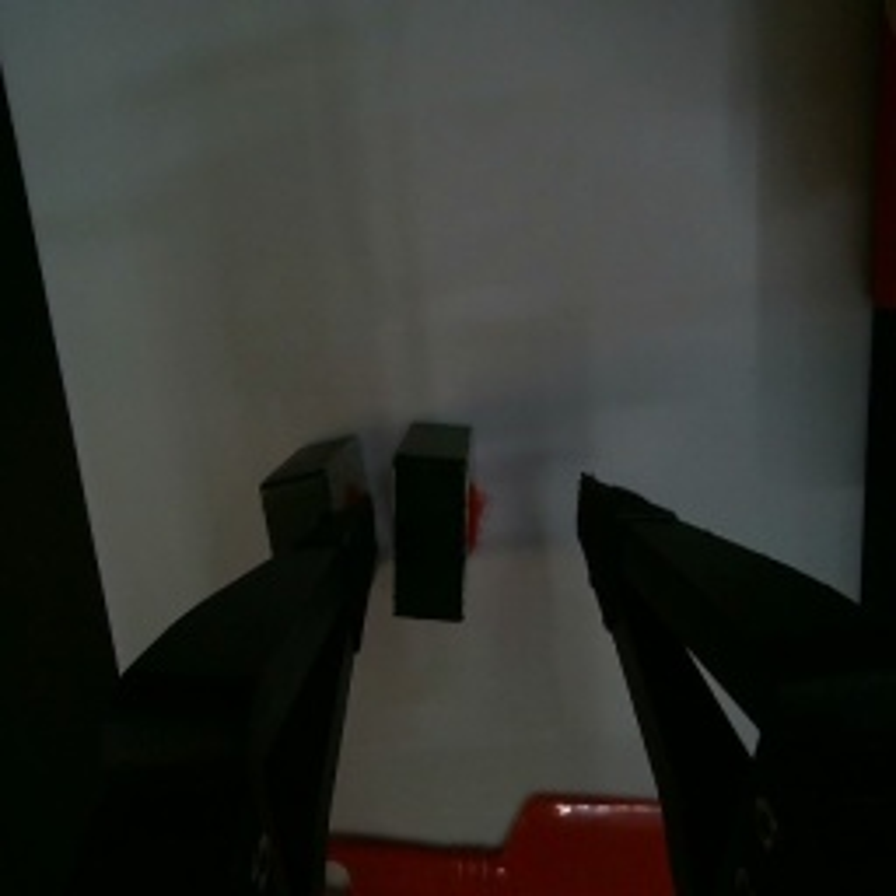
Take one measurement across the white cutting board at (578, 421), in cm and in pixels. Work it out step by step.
Real size ≈ 26.8 cm
Edge pixels: (75, 421), (862, 421)
Apparent size = 862 − 75 = 787 px
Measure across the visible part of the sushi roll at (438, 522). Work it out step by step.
Real size ≈ 2.0 cm
Edge pixels: (398, 521), (468, 523)
Apparent size = √((468 − 398)² + (523 − 521)²) = 70 px
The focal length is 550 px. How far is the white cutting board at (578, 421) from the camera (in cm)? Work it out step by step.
Distance from the camera = focal length × real size / apparent size = 550 × 26.8 / 787 = 18.7 cm
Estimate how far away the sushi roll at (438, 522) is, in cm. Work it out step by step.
Distance from the camera = focal length × real size / apparent size = 550 × 2.0 / 70 = 15.7 cm
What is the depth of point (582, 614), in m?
0.193
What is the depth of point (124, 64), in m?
0.173
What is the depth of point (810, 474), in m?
0.178
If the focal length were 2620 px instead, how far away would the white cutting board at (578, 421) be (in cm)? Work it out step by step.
Distance from the camera = focal length × real size / apparent size = 2620 × 26.8 / 787 = 89.2 cm
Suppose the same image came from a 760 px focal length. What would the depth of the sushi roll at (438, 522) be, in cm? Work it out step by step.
Distance from the camera = focal length × real size / apparent size = 760 × 2.0 / 70 = 21.7 cm
